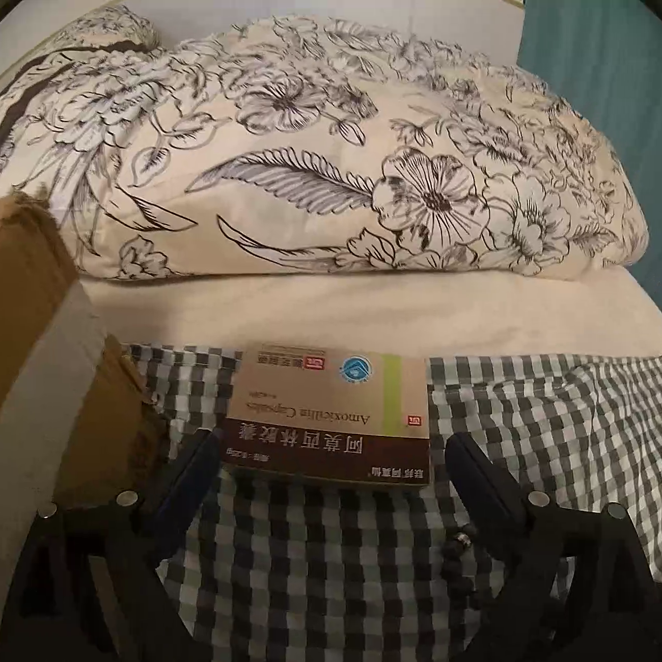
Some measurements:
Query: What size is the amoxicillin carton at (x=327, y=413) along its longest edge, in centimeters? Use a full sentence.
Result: Taking its longest dimension, the amoxicillin carton at (x=327, y=413) measures about 10.2 cm.
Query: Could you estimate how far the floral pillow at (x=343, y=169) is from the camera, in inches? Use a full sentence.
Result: The camera sees the floral pillow at (x=343, y=169) at a depth of 7.9 in.
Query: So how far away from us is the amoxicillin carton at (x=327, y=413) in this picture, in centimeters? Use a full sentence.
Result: The distance between the lens and the amoxicillin carton at (x=327, y=413) is 15.3 cm.
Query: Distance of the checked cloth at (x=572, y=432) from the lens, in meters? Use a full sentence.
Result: In camera coordinates, the checked cloth at (x=572, y=432) has a depth of 0.165 m.
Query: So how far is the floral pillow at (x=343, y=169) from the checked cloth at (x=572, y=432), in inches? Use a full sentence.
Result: The checked cloth at (x=572, y=432) lies at a distance from the floral pillow at (x=343, y=169) of about 9.8 in.
